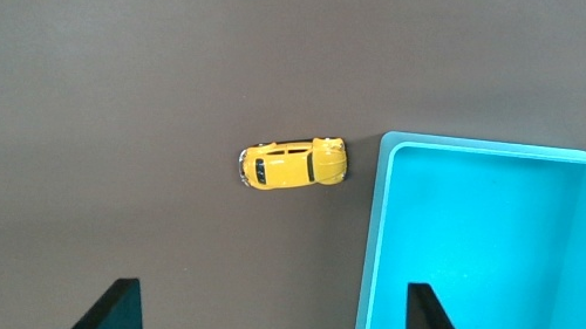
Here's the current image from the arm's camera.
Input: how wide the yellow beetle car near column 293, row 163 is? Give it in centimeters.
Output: About 4.6 cm
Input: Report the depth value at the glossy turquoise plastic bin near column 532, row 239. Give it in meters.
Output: About 0.492 m
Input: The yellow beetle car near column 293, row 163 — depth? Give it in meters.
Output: About 0.448 m
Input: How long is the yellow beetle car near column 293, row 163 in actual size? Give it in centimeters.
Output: About 11.1 cm
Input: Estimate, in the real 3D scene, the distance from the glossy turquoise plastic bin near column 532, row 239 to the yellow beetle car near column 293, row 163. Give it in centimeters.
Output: About 27.7 cm
